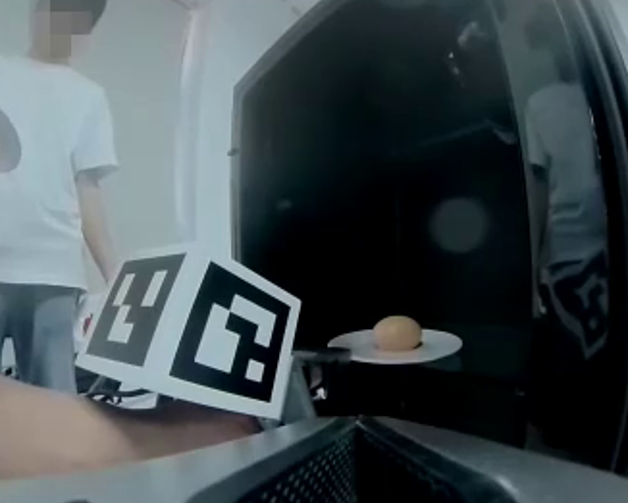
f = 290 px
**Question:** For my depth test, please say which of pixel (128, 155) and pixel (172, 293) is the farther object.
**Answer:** pixel (128, 155)

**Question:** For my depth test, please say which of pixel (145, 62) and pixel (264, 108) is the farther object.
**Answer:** pixel (145, 62)

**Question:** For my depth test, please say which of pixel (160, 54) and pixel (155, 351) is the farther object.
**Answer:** pixel (160, 54)

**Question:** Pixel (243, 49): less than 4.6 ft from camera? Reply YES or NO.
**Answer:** NO

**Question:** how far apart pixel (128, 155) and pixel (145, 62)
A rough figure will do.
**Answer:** around 2 ft

